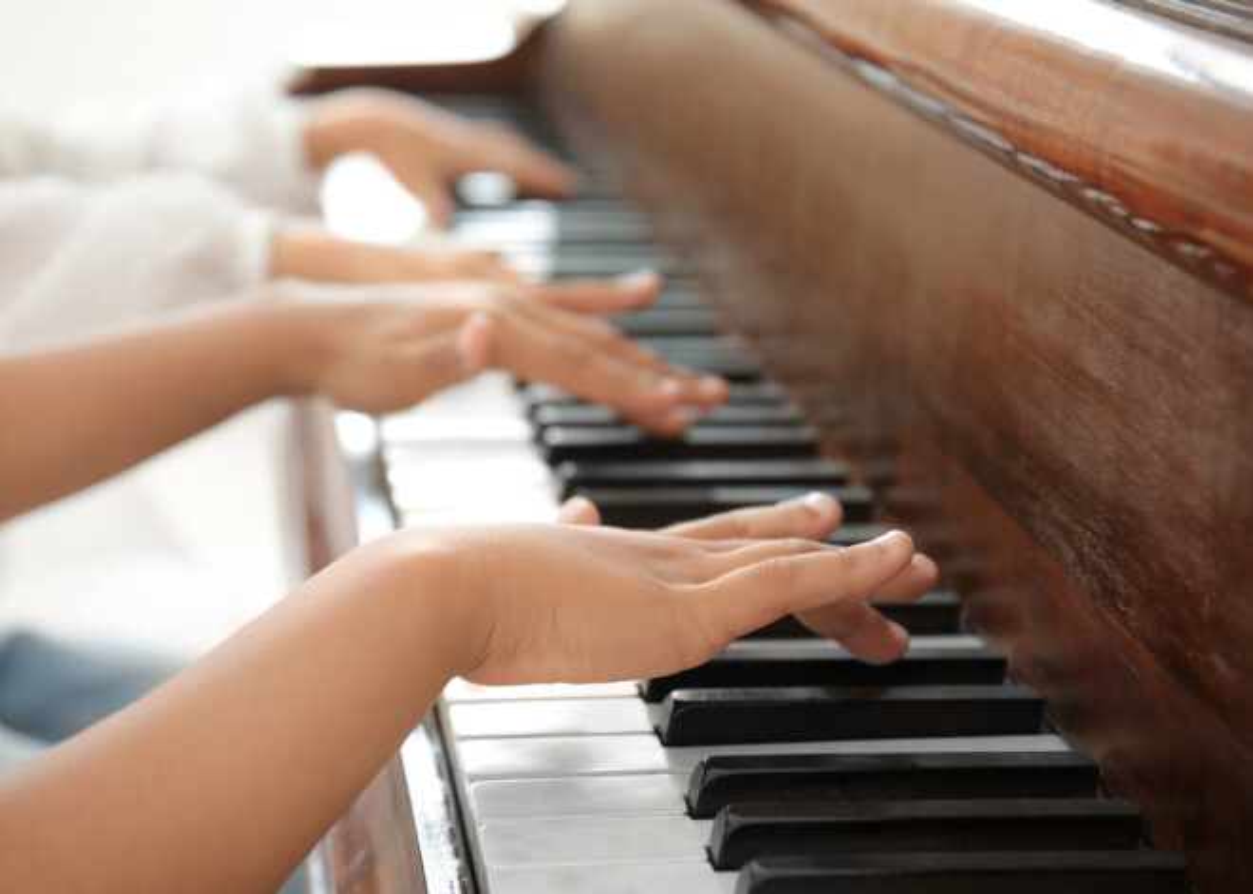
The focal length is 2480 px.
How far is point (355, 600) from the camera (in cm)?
54.5
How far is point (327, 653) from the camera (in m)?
0.54
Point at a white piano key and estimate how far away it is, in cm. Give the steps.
Location: (684, 758)
Edges: (462, 758), (1065, 746)
Span in pixels = sqrt((1065 - 462)^2 + (758 - 746)^2) = 603 px
Real span: about 13.9 cm
Distance from the camera = focal length * real span / span in pixels = 2480 * 13.9 / 603 = 57.2 cm
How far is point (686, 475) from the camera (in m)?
0.74
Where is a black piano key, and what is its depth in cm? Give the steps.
Location: (919, 828)
Edges: (710, 832), (1140, 820)
Span in pixels = sqrt((1140 - 710)^2 + (832 - 820)^2) = 430 px
Real span: about 9.2 cm
Distance from the camera = focal length * real span / span in pixels = 2480 * 9.2 / 430 = 53.1 cm
